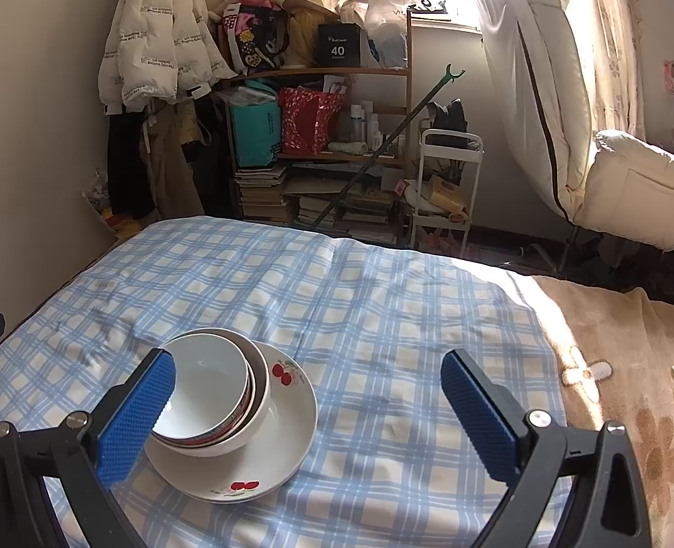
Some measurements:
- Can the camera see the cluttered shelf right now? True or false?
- True
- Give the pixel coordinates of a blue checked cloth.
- column 361, row 309
